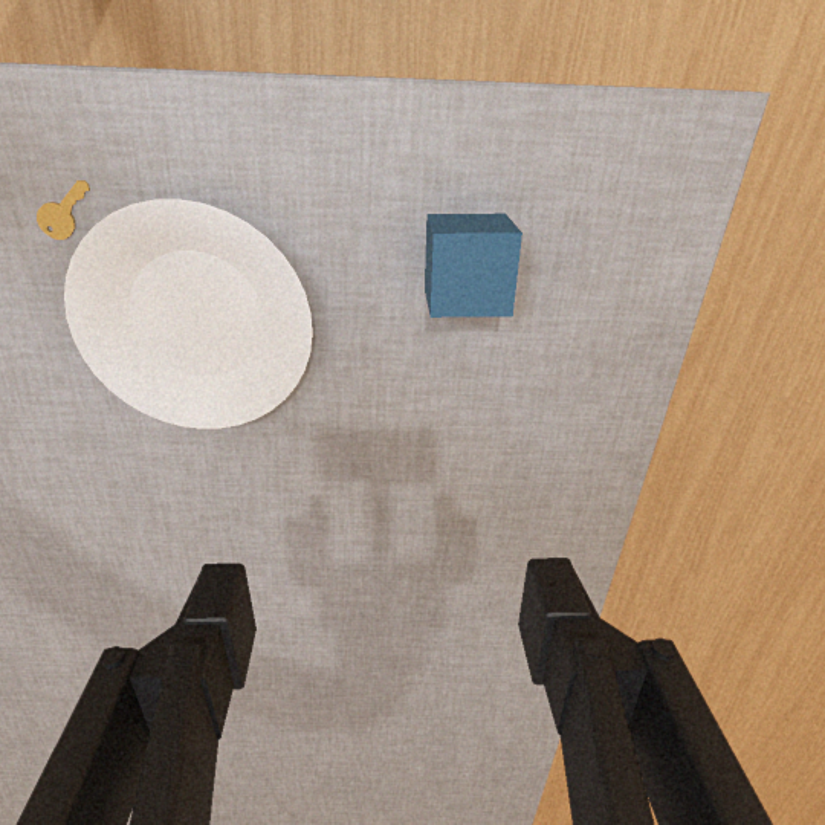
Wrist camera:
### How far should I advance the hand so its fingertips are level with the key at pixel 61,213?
28.7 cm from the fingertips.

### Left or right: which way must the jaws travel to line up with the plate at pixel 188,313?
Pretty sure it's left.

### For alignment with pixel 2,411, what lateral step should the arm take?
That's 29.8 cm to the left.

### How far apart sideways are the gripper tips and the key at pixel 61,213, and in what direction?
I'd say 20.8 cm to the left.

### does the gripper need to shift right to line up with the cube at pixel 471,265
Yes

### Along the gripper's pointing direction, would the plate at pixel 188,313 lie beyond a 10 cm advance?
Yes

